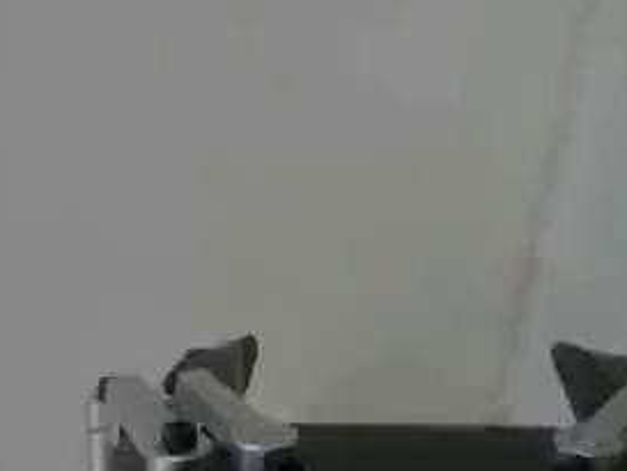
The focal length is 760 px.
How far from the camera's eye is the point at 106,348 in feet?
2.418

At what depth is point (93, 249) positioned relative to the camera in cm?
71.7

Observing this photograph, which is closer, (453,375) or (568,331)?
(568,331)

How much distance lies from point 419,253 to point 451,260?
3.1 centimetres

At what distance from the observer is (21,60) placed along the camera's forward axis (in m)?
0.680

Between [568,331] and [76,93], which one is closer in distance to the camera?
[568,331]

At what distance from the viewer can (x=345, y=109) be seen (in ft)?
2.210

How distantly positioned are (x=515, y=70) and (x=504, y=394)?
1.004ft

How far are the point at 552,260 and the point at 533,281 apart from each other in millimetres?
47

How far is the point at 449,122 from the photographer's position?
67.1 cm

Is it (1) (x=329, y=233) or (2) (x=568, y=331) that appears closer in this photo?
(2) (x=568, y=331)

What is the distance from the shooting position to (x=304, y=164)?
0.687 meters

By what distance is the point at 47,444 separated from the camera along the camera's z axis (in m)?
0.762

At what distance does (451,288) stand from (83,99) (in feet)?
1.230

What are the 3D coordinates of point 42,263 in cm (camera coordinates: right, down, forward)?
(-24.8, 2.3, 72.3)

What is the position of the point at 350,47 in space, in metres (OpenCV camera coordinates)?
(0.034, -0.168, 0.661)

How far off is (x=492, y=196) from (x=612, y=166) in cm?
15.6

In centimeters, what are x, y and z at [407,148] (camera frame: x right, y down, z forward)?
(8.7, -8.0, 67.9)

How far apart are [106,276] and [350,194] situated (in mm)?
238

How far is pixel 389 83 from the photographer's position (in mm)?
666

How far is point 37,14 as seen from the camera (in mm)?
669
